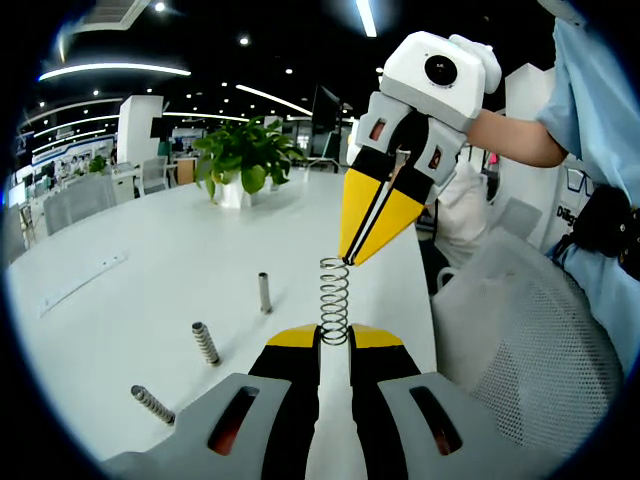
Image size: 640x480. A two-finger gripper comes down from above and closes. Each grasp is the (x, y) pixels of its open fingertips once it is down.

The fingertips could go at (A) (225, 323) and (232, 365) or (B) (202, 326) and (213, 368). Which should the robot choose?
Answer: B

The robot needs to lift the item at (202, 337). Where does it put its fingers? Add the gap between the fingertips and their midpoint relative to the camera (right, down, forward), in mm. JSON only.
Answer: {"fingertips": [[192, 347], [222, 342]], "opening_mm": 32, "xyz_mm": [-118, 109, 159]}

